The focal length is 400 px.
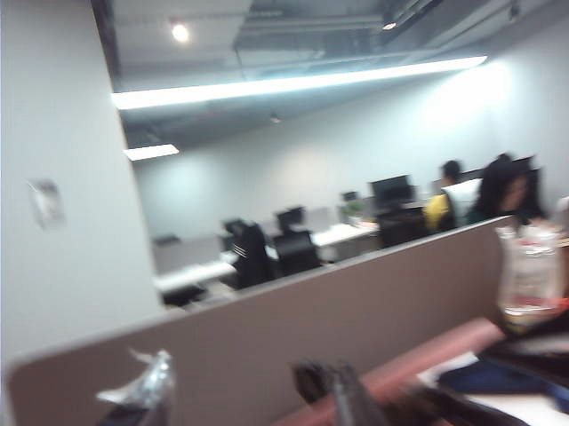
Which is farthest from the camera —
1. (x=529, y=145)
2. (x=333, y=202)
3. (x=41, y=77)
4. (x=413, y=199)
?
(x=333, y=202)

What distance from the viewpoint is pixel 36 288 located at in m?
1.809

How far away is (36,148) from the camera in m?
1.955

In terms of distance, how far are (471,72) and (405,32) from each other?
1.168 metres

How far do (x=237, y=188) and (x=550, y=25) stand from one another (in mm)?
4408

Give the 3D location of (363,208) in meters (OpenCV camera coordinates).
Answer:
(0.861, -0.073, 4.881)

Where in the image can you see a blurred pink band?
[426,355]

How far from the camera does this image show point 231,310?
81.2 cm

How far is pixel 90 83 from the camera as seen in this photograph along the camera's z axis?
2.325m

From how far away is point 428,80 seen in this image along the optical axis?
5.777 meters

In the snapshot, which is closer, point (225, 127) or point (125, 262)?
point (125, 262)

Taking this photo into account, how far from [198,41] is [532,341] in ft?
12.639

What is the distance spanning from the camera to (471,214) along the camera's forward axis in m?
2.161

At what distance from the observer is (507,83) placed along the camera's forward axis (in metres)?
5.241

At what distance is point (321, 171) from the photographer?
590.7cm

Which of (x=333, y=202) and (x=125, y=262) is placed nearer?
(x=125, y=262)

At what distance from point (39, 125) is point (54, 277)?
75.1cm

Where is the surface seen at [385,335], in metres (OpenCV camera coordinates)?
(0.218, 0.284, 0.946)
